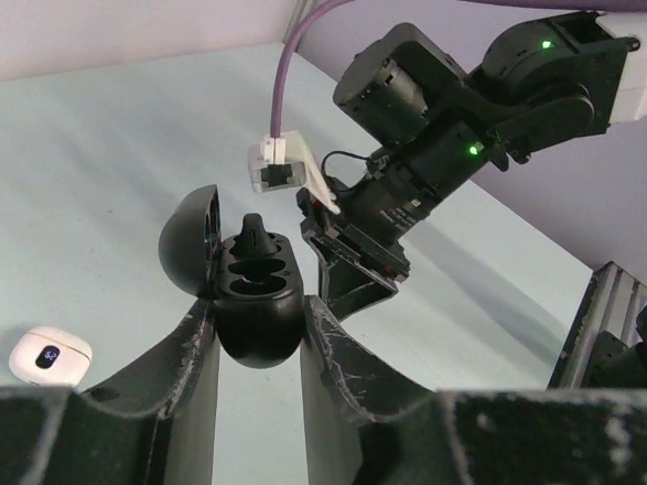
distance from the seated earbud at (254, 236) to the black charging case at (256, 311): 34 millimetres
depth at the seated earbud at (254, 236): 144 millimetres
extra depth of the spot at (162, 142) over the spot at (68, 191): 118 millimetres
direct distance the spot at (132, 9)–the spot at (557, 433): 748 millimetres
closest between the black charging case at (256, 311) and the spot at (132, 9): the black charging case at (256, 311)
depth of the spot at (578, 75): 312 millimetres
true distance the spot at (269, 482) to the spot at (578, 75): 352 millimetres
farther target (the spot at (557, 433), the spot at (269, 482)): the spot at (269, 482)
